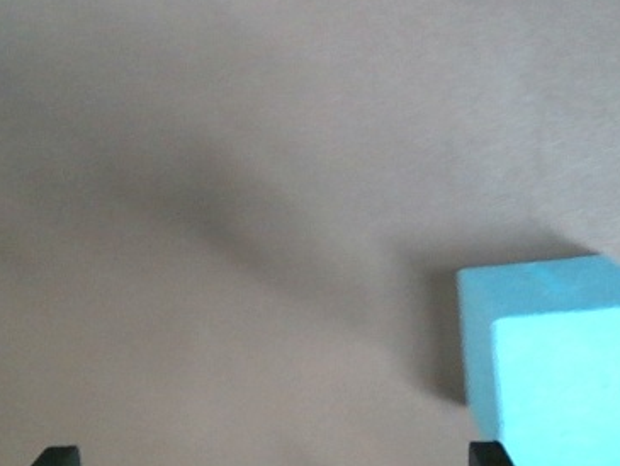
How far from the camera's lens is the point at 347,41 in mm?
243

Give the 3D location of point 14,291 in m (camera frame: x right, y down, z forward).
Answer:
(-0.120, 0.024, 0.268)

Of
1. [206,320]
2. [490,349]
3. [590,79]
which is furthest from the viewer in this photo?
[206,320]

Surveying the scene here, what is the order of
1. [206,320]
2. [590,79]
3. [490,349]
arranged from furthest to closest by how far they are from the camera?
1. [206,320]
2. [590,79]
3. [490,349]

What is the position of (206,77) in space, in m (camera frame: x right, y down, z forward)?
(-0.039, -0.059, 0.247)

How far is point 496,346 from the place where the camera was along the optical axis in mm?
209

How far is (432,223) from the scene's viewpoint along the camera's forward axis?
0.257 metres

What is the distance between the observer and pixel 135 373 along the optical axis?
275 mm

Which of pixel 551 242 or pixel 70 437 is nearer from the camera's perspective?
pixel 551 242

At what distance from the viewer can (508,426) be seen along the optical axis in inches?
8.43

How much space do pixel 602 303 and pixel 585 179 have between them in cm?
6.1

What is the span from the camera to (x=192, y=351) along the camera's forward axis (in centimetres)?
27.2

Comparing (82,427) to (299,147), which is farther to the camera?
(82,427)

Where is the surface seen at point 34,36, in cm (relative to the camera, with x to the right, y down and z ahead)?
(-10.3, -7.4, 24.5)

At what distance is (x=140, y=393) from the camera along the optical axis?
27.6 centimetres

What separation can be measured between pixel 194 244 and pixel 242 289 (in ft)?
0.086

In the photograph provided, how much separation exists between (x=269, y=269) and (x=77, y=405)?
0.101 metres

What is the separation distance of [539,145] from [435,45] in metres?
0.055

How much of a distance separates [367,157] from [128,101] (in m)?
0.094

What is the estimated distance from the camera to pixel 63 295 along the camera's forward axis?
0.268m

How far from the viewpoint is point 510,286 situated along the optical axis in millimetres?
235

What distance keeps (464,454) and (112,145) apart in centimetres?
19.1

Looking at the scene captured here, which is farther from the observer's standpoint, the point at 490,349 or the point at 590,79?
the point at 590,79
